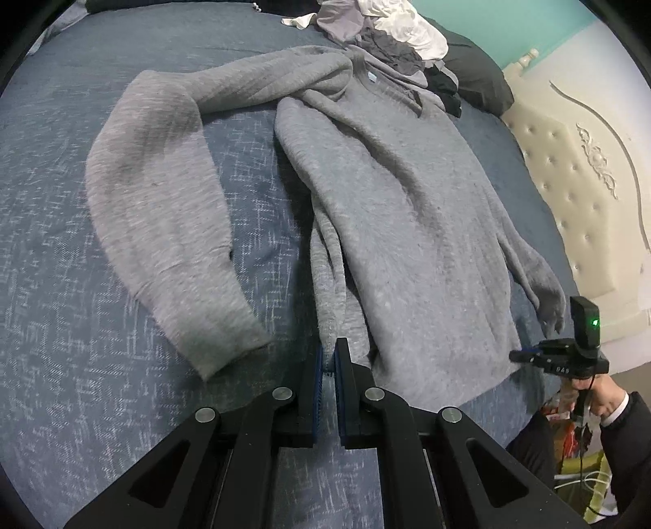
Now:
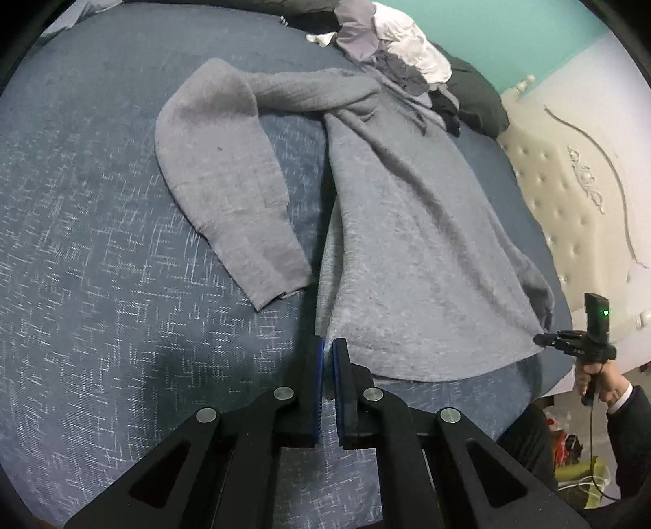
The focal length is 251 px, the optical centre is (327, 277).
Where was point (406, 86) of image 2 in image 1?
[397, 65]
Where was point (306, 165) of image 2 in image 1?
[260, 184]
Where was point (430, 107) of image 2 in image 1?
[426, 86]
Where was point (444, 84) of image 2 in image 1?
[441, 60]
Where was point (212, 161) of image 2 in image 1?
[144, 205]
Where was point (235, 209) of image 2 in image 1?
[170, 264]
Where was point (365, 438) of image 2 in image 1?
on the gripper
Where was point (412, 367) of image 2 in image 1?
hidden
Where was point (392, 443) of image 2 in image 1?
on the gripper
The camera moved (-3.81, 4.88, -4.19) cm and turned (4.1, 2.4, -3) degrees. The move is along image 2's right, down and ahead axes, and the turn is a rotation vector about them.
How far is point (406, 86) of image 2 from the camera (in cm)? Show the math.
Same point in image 1: (397, 65)
Lens distortion: too large to triangulate
Depth by eye ≈ 55.4 cm
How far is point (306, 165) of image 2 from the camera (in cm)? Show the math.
Same point in image 1: (260, 184)
Lens distortion: too large to triangulate
Depth by eye ≈ 24.4 cm
